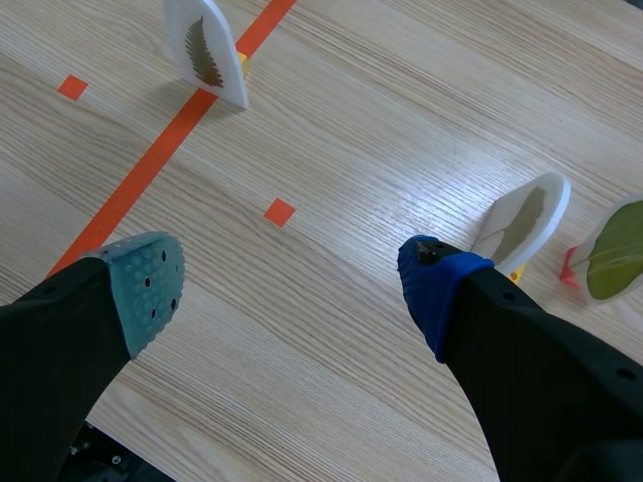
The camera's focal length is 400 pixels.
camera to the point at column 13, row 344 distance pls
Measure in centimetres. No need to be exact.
~7 centimeters
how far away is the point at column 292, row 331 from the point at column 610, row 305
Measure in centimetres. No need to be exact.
~27 centimeters
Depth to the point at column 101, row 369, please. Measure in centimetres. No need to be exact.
~10 centimeters
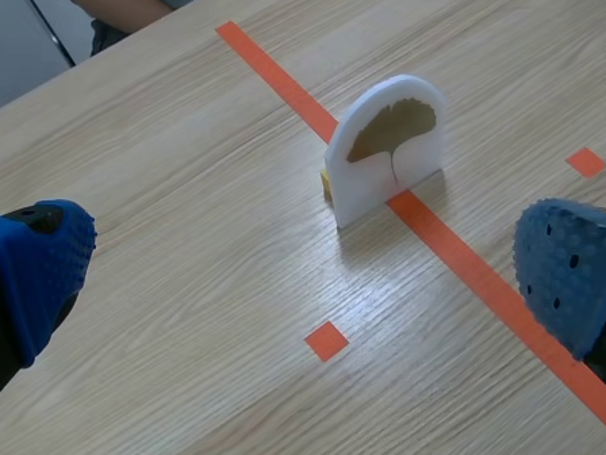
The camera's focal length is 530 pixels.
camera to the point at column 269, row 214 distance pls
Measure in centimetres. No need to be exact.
~38 centimeters
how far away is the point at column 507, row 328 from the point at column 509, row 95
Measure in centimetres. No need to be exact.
~18 centimeters
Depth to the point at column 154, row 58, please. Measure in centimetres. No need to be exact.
~49 centimeters
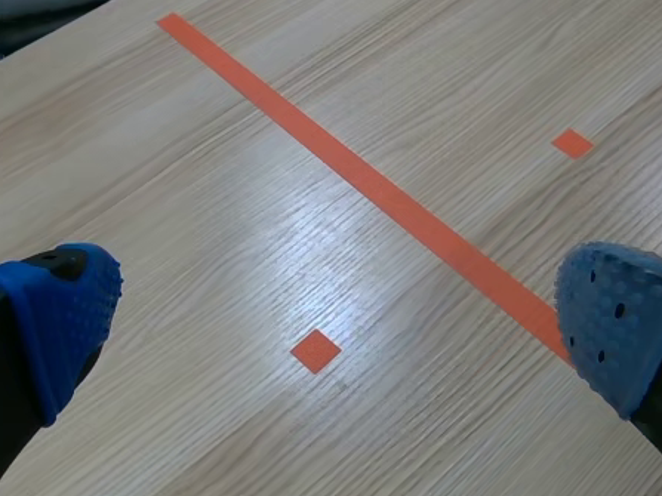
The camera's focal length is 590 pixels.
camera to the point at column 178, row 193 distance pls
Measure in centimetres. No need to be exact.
~37 centimeters
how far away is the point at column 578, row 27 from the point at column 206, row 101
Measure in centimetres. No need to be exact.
~27 centimeters
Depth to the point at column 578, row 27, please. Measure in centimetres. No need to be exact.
~43 centimeters
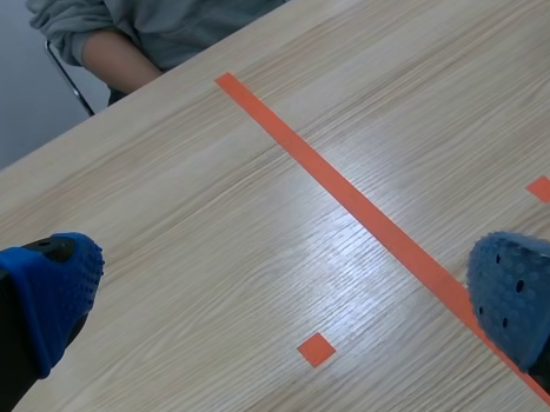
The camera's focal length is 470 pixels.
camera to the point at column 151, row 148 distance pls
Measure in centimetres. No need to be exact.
~47 centimeters
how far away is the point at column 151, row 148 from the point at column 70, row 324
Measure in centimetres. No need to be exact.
~40 centimeters
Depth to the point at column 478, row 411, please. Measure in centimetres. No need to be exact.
~28 centimeters
